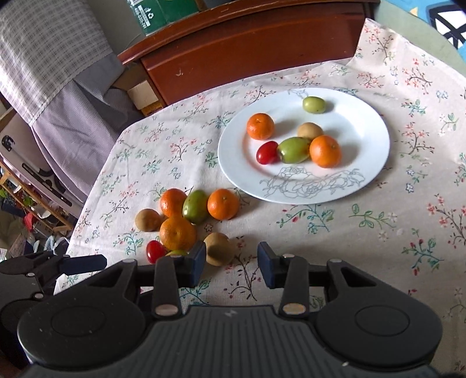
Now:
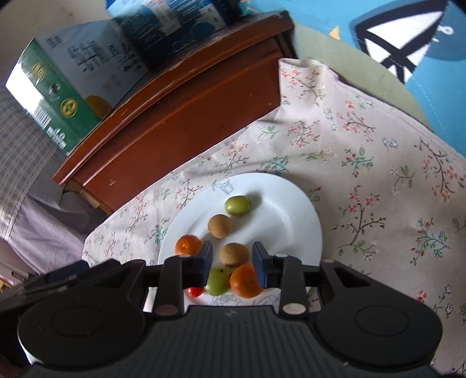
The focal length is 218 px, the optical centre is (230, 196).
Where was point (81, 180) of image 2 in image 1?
[147, 64]
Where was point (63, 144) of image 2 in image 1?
[148, 24]
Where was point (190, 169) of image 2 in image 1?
[261, 80]
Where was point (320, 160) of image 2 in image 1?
[384, 97]
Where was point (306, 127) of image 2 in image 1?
[373, 77]
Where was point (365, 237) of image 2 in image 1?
[419, 153]
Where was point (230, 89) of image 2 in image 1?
[318, 27]
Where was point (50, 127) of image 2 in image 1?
[140, 6]
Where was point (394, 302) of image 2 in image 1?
on the gripper
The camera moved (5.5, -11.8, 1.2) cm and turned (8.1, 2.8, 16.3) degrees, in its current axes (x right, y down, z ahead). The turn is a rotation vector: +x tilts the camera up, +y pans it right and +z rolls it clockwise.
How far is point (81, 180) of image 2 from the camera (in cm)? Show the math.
Same point in image 1: (147, 64)
Lens distortion: too large to triangulate
Depth by eye ≈ 34.7 cm
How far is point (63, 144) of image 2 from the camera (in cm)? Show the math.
Same point in image 1: (148, 24)
Lens distortion: too large to triangulate
Depth by eye ≈ 28.3 cm
